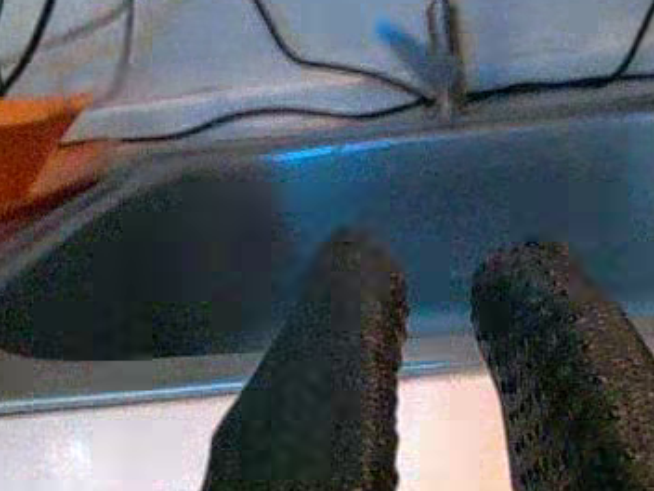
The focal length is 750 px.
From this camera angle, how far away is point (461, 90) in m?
0.582

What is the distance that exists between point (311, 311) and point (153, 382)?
15.6 centimetres

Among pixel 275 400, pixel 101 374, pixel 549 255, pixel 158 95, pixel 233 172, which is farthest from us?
pixel 158 95

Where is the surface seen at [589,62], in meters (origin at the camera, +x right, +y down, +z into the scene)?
(0.225, -0.156, 0.612)

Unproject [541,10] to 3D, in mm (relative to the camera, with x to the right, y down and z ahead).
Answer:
(182, -200, 609)

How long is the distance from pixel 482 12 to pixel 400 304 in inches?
22.78

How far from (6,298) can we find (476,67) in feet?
1.396

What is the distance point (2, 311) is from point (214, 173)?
22.6cm

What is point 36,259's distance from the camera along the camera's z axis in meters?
0.409

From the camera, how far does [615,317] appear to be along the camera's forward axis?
0.258 feet

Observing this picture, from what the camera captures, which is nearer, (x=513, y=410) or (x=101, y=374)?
(x=513, y=410)

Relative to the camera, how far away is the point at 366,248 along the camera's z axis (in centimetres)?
9.6

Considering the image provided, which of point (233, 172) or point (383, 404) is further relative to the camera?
point (233, 172)

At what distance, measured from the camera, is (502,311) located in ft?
0.304

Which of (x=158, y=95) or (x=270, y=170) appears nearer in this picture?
(x=270, y=170)

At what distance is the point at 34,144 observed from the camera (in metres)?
0.464

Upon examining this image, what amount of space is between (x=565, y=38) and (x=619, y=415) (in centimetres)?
60.9

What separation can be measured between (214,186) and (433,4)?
0.718 feet

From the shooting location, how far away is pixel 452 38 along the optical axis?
57.0 centimetres

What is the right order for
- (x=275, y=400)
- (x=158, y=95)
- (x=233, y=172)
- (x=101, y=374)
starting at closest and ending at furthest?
(x=275, y=400) < (x=101, y=374) < (x=233, y=172) < (x=158, y=95)

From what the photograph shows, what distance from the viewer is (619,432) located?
64 millimetres

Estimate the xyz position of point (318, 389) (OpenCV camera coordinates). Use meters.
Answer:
(-0.001, 0.013, 0.070)

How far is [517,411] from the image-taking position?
0.086 metres
